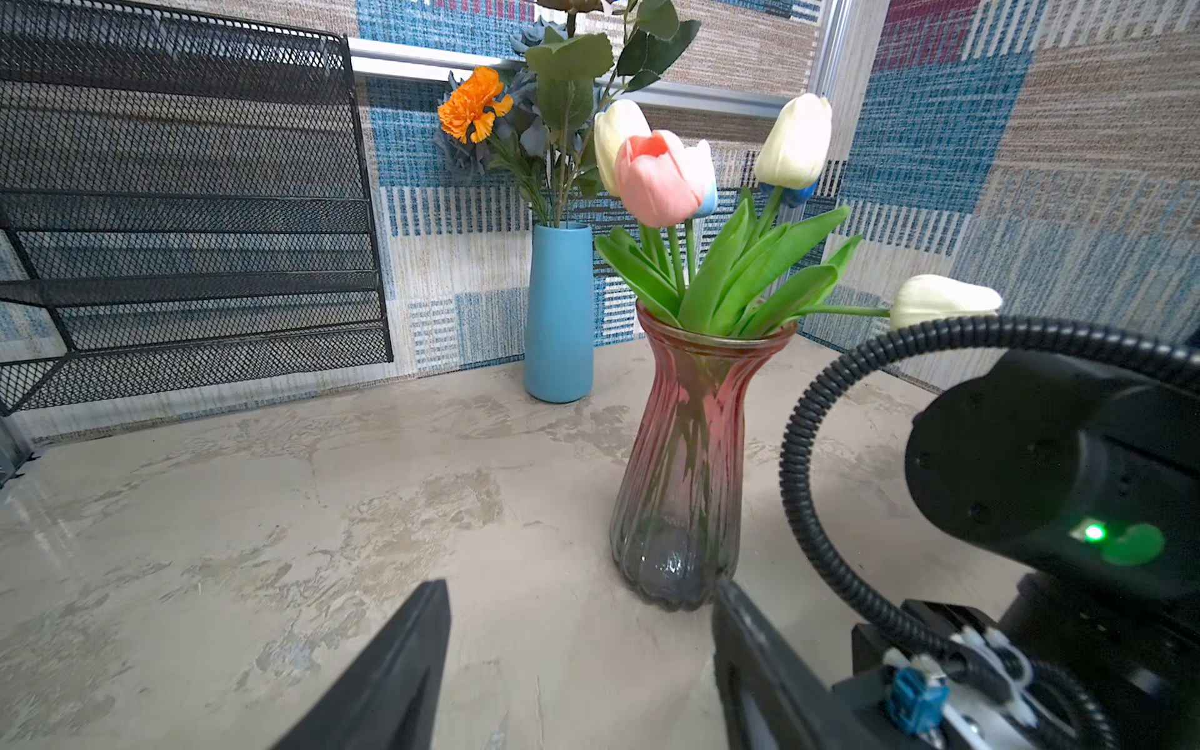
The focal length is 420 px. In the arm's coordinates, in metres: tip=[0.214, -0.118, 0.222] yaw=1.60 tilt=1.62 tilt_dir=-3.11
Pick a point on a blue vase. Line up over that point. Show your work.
Blue vase: at (560, 326)
Where the gripper would land: below the picture
Error right in the picture ≈ -0.009 m
Error up in the picture ≈ 0.438 m
Picture right, in the arm's axes = (cos(yaw), sin(yaw)) = (cos(1.60), sin(1.60)) = (-0.029, 1.000)
Picture up, in the arm's axes = (-sin(yaw), cos(yaw)) = (-1.000, -0.029)
Move = error right × picture right + error up × picture up = -0.009 × (-0.029, 1.000) + 0.438 × (-1.000, -0.029) = (-0.438, -0.022) m
New position = tip + move = (0.214, -0.118) + (-0.438, -0.022) = (-0.224, -0.140) m
Distance to move = √((-0.438)² + (-0.022)²) = 0.439 m
Lined up before the move (within 0.02 m)? 0.439 ≥ 0.02, so no
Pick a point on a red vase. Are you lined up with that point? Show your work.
Red vase: at (677, 514)
Where the gripper would land: below the picture
Error right in the picture ≈ 0.079 m
Error up in the picture ≈ 0.160 m
Picture right, in the arm's axes = (cos(yaw), sin(yaw)) = (cos(1.60), sin(1.60)) = (-0.029, 1.000)
Picture up, in the arm's axes = (-sin(yaw), cos(yaw)) = (-1.000, -0.029)
Move = error right × picture right + error up × picture up = 0.079 × (-0.029, 1.000) + 0.160 × (-1.000, -0.029) = (-0.162, 0.074) m
New position = tip + move = (0.214, -0.118) + (-0.162, 0.074) = (0.052, -0.044) m
Distance to move = √((-0.162)² + 0.074²) = 0.178 m
Lined up (within 0.02 m)? 0.178 ≥ 0.02, so no
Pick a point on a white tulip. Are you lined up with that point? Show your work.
White tulip: at (931, 298)
Where the gripper would land: below the picture
Error right in the picture ≈ 0.177 m
Error up in the picture ≈ 0.132 m
Picture right, in the arm's axes = (cos(yaw), sin(yaw)) = (cos(1.60), sin(1.60)) = (-0.029, 1.000)
Picture up, in the arm's axes = (-sin(yaw), cos(yaw)) = (-1.000, -0.029)
Move = error right × picture right + error up × picture up = 0.177 × (-0.029, 1.000) + 0.132 × (-1.000, -0.029) = (-0.137, 0.173) m
New position = tip + move = (0.214, -0.118) + (-0.137, 0.173) = (0.077, 0.055) m
Distance to move = √((-0.137)² + 0.173²) = 0.221 m
Lined up (within 0.02 m)? 0.221 ≥ 0.02, so no
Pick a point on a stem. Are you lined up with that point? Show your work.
Stem: at (672, 227)
Where the gripper would land: below the picture
Error right in the picture ≈ 0.051 m
Error up in the picture ≈ 0.157 m
Picture right, in the arm's axes = (cos(yaw), sin(yaw)) = (cos(1.60), sin(1.60)) = (-0.029, 1.000)
Picture up, in the arm's axes = (-sin(yaw), cos(yaw)) = (-1.000, -0.029)
Move = error right × picture right + error up × picture up = 0.051 × (-0.029, 1.000) + 0.157 × (-1.000, -0.029) = (-0.158, 0.046) m
New position = tip + move = (0.214, -0.118) + (-0.158, 0.046) = (0.056, -0.072) m
Distance to move = √((-0.158)² + 0.046²) = 0.165 m
Lined up (within 0.02 m)? 0.165 ≥ 0.02, so no
